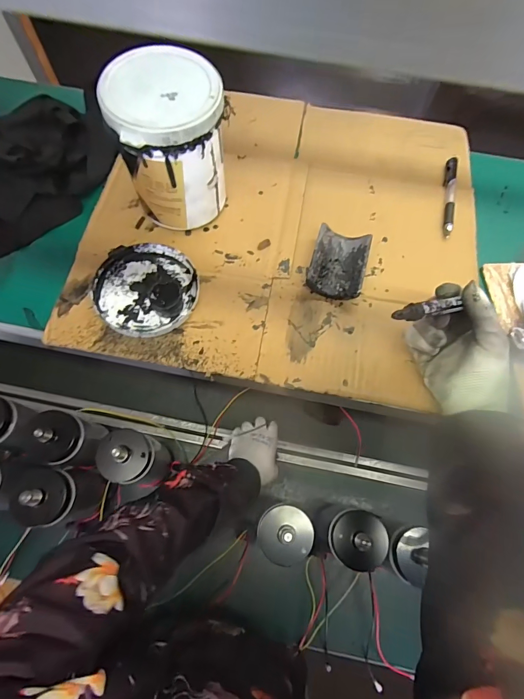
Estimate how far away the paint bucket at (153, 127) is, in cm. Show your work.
Edge pixels: (164, 45), (164, 228)
Actual size across the view ≈ 20.9 cm
Apparent size = 228 − 45 = 183 px
Focal length ≈ 370 px
Depth = focal length × actual size ÷ apparent size = 370 × 20.9 ÷ 183 = 42.3 cm
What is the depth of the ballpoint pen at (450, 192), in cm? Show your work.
Edge pixels: (451, 157), (446, 238)
Actual size across the view ≈ 10.9 cm
Apparent size = √((451 − 446)² + (238 − 157)²) = 81 px
Depth = focal length × actual size ÷ apparent size = 370 × 10.9 ÷ 81 = 49.8 cm
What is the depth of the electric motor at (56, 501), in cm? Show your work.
Edge pixels: (9, 496), (102, 500)
Actual size across the view ≈ 15.4 cm
Apparent size = √((102 − 9)² + (500 − 496)²) = 93 px
Depth = focal length × actual size ÷ apparent size = 370 × 15.4 ÷ 93 = 61.3 cm
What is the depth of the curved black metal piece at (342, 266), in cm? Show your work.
Edge pixels: (344, 236), (329, 299)
Actual size across the view ≈ 7.8 cm
Apparent size = √((344 − 329)² + (299 − 236)²) = 65 px
Depth = focal length × actual size ÷ apparent size = 370 × 7.8 ÷ 65 = 44.4 cm
